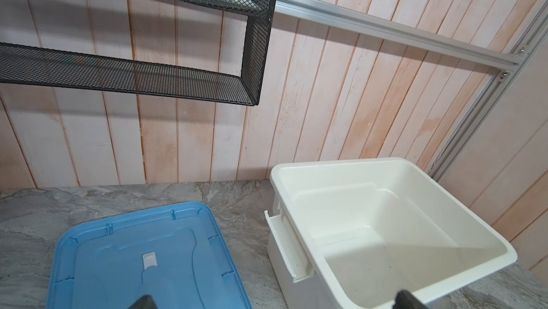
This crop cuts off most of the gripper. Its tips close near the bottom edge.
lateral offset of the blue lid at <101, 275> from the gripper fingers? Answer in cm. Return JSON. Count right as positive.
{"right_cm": -26}
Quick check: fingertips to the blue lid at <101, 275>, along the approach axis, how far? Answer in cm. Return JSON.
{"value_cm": 20}
